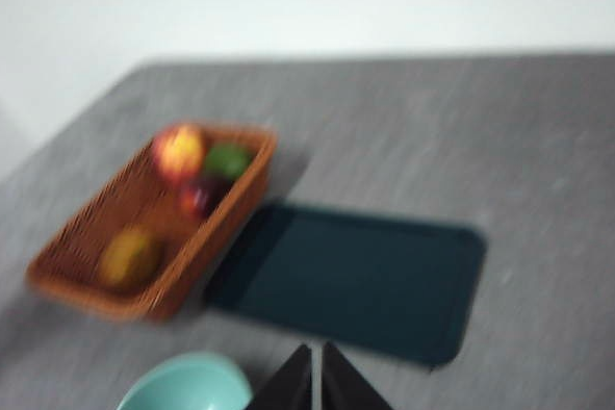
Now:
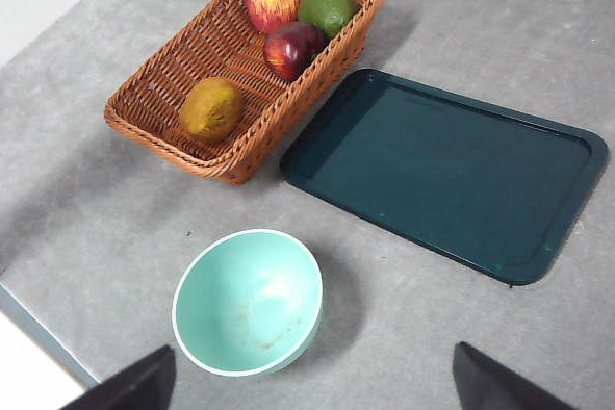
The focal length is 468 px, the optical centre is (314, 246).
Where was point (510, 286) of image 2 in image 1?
[430, 371]
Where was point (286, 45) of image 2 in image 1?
[194, 196]
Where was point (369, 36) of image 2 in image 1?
[272, 175]
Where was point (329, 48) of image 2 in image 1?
[231, 192]
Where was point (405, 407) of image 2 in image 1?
out of view
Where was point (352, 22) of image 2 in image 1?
[250, 168]
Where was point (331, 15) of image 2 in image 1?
[231, 165]
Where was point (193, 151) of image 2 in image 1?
[117, 299]
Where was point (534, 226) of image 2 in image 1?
[438, 312]
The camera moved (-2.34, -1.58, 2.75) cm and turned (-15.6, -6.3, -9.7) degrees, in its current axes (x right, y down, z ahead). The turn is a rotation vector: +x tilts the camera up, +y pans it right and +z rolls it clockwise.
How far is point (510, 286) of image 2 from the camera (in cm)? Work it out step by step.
In image 1: (430, 371)
Lens distortion: small
With the camera's turn undone = (430, 371) rotated by (15.6, 6.3, 9.7) degrees = (468, 265)
Disparity in x = 468 − 510 = -42 px
Pixels from centre = 468 − 314 = 154 px
Depth = (focal length × move right − pixels from centre × move ahead) ÷ disparity = (468 × (-2.34) − 154 × 2.75) ÷ (-42) = (-1095.12 − 423.5) ÷ (-42) = -1518.62 ÷ (-42) = 36.2 cm
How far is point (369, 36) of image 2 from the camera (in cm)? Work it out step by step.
In image 1: (272, 175)
Lens distortion: small
With the camera's turn undone = (272, 175) rotated by (15.6, 6.3, 9.7) degrees = (347, 34)
Disparity in x = 347 − 369 = -22 px
Pixels from centre = 347 − 314 = 33 px
Depth = (focal length × move right − pixels from centre × move ahead) ÷ disparity = (468 × (-2.34) − 33 × 2.75) ÷ (-22) = (-1095.12 − 90.75) ÷ (-22) = -1185.87 ÷ (-22) = 53.9 cm
